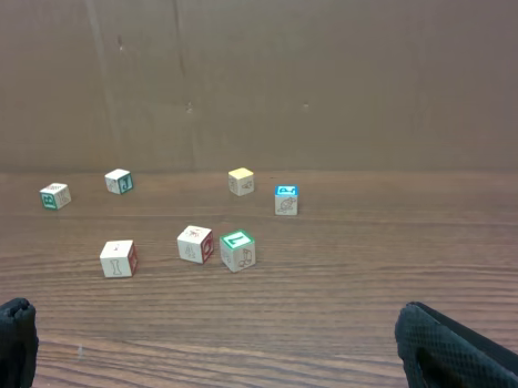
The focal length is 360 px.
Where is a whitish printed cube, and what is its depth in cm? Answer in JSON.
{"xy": [119, 255], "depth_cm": 38.9}
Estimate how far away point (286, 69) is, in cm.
55.9
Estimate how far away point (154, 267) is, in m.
0.413
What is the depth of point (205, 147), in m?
0.638
